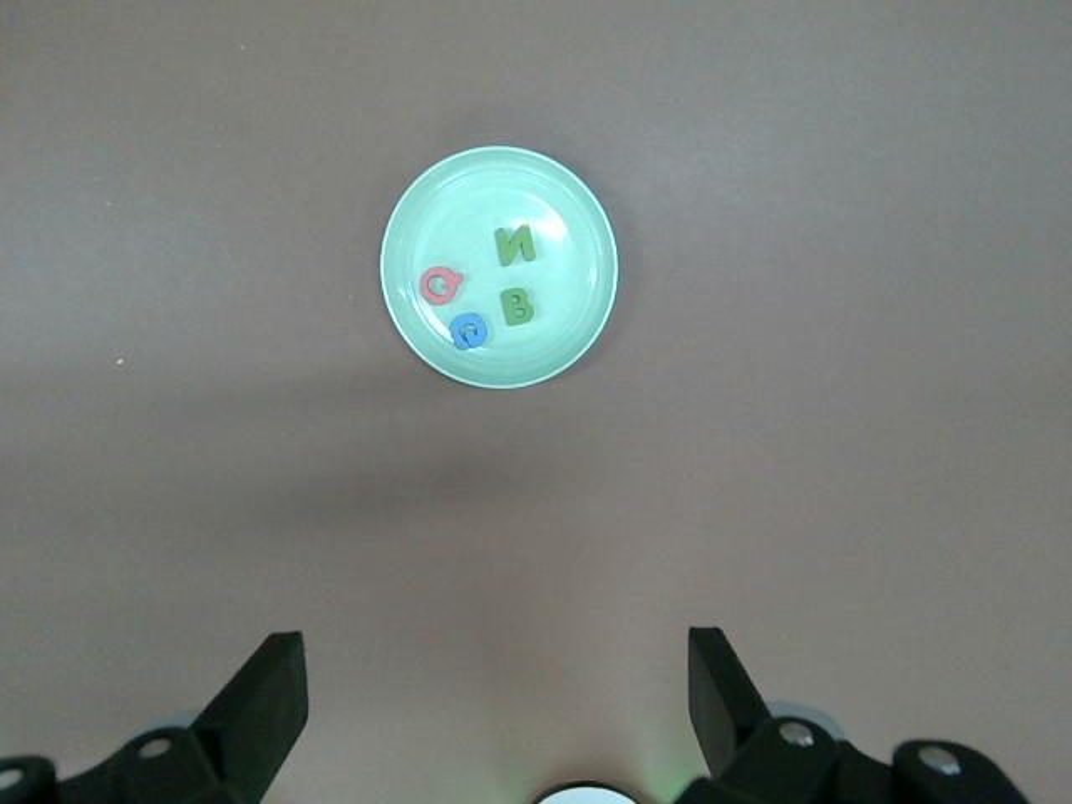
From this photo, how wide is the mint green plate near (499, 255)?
Roughly 0.197 m
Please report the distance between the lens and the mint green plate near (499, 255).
Roughly 0.553 m
